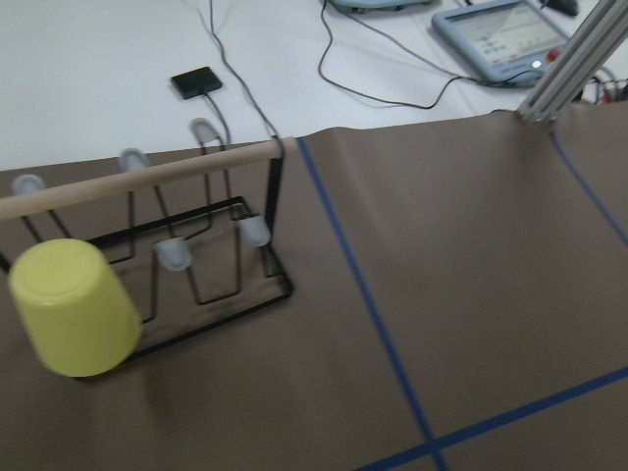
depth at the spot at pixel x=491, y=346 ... 505 mm.
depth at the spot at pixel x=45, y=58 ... 728 mm.
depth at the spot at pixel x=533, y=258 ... 578 mm.
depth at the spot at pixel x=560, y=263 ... 581 mm.
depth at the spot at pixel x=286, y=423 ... 429 mm.
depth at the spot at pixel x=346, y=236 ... 543 mm.
